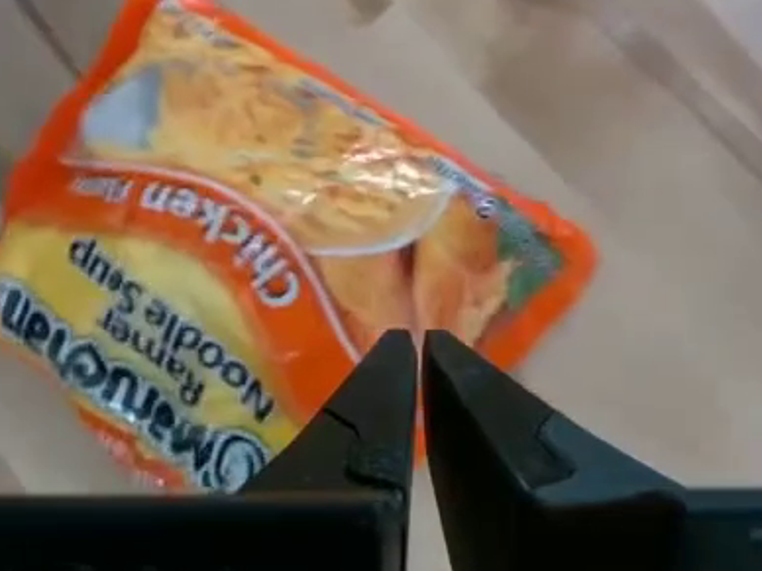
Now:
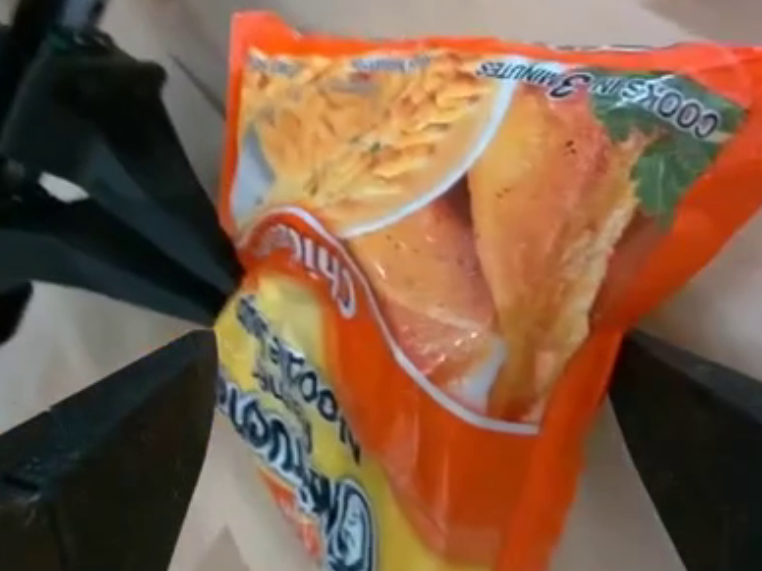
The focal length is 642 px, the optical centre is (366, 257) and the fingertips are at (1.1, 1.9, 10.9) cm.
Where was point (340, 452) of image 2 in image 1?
[239, 410]
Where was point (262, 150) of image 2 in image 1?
[158, 93]
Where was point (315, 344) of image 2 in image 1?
[225, 322]
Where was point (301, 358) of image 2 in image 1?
[198, 328]
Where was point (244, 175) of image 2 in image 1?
[116, 103]
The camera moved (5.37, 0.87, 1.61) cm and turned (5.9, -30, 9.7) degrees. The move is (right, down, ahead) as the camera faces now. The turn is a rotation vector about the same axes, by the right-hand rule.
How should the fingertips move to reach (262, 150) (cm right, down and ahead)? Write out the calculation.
Same point in image 1: (158, 93)
Lens distortion: small
Corrected for the turn = (158, 93) rotated by (-5.9, 30, -9.7) degrees = (484, 175)
Shift in x = 484 − 262 = 222 px
Pixels from centre = 484 − 366 = 118 px
Depth = (focal length × move right − pixels from centre × move ahead) / shift = (642 × 5.37 − 118 × 1.61) / 222 = (3447.54 − 189.98) / 222 = 3257.56 / 222 = 14.7 cm
Right of the camera = (x − centre x) × depth / focal length = (262 − 366) × 14.7 / 642 = -2.4 cm
Down from the camera = (y − centre y) × depth / focal length = (150 − 257) × 14.7 / 642 = -2.4 cm
Offset = (right, down, depth) − fingertips = (-2.4, -2.4, 14.7) − (1.1, 1.9, 10.9) = (-3.5, -4.3, 3.8) cm
Between the fingers? no
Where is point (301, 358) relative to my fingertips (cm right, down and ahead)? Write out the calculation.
Same point in image 1: (198, 328)
Lens distortion: small
Corrected for the turn = (198, 328) rotated by (-5.9, 30, -9.7) degrees = (562, 397)
Shift in x = 562 − 301 = 261 px
Pixels from centre = 562 − 366 = 196 px
Depth = (focal length × move right − pixels from centre × move ahead) / shift = (642 × 5.37 − 196 × 1.61) / 261 = (3447.54 − 315.56) / 261 = 3131.98 / 261 = 12.0 cm
Right of the camera = (x − centre x) × depth / focal length = (301 − 366) × 12.0 / 642 = -1.2 cm
Down from the camera = (y − centre y) × depth / focal length = (358 − 257) × 12.0 / 642 = 1.9 cm
Offset = (right, down, depth) − fingertips = (-1.2, 1.9, 12.0) − (1.1, 1.9, 10.9) = (-2.3, 0.0, 1.1) cm
Between the fingers? maybe
